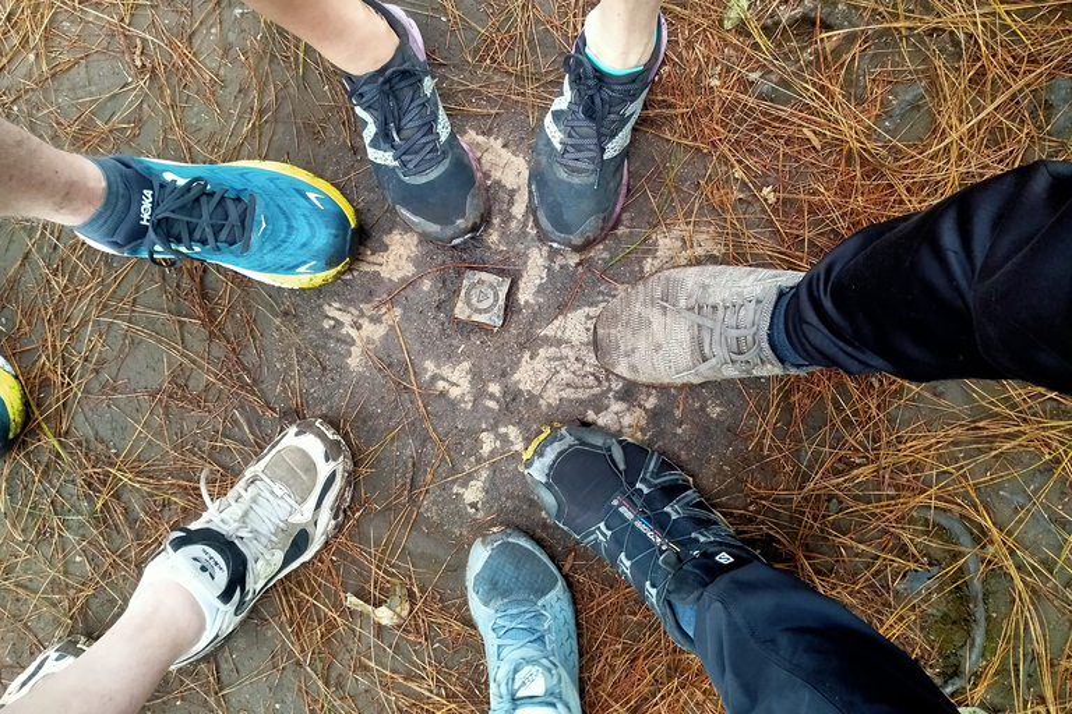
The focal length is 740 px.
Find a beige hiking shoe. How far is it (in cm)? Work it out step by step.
Pixel: (693, 327)
Edges: (592, 340), (801, 276)
Size in pixels = sqrt((801 - 592)**2 + (340 - 276)**2) = 219 px
Physical size ~ 20.9 cm
Depth = focal length * physical size / size in pixels = 740 * 20.9 / 219 = 70.6 cm
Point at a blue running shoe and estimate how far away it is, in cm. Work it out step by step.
Pixel: (226, 219)
Edges: (76, 228), (349, 236)
Size in pixels = sqrt((349 - 76)**2 + (236 - 228)**2) = 273 px
Physical size ~ 25.7 cm
Depth = focal length * physical size / size in pixels = 740 * 25.7 / 273 = 69.7 cm
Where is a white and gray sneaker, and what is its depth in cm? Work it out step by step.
Pixel: (257, 529)
Edges: (173, 665), (341, 439)
Size in pixels = sqrt((341 - 173)**2 + (665 - 439)**2) = 282 px
Physical size ~ 27.8 cm
Depth = focal length * physical size / size in pixels = 740 * 27.8 / 282 = 73.0 cm
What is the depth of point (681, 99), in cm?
74.3
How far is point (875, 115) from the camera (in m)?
0.735
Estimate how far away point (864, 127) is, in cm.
73.0
